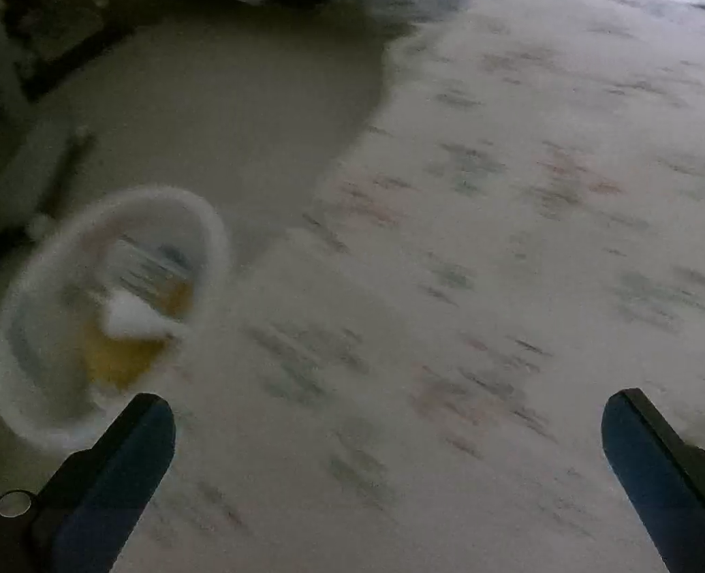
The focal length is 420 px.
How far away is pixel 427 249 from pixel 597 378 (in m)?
0.091

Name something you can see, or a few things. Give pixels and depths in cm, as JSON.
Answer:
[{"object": "floral mat", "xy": [526, 261], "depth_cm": 19.6}, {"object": "bin", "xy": [43, 425], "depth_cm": 21.7}]

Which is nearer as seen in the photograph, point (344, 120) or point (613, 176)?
point (613, 176)

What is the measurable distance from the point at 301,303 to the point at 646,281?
14.6cm

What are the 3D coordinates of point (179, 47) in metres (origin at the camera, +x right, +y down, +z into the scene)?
(-0.469, -0.614, 1.127)

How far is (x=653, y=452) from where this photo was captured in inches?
2.95

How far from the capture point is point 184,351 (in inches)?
8.24

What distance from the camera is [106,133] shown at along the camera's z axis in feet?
3.151

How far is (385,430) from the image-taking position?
17.1 cm

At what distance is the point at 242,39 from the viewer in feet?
3.459

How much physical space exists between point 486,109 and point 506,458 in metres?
0.187

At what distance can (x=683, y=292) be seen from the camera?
167 millimetres

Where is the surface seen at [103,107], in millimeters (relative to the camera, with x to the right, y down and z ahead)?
(-621, -422, 1040)

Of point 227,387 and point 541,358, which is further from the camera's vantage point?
point 227,387

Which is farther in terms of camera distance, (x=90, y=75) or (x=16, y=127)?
(x=90, y=75)

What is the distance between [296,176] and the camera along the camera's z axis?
72.1 cm

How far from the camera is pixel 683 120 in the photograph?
0.215m

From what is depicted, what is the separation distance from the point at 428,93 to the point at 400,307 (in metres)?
0.147
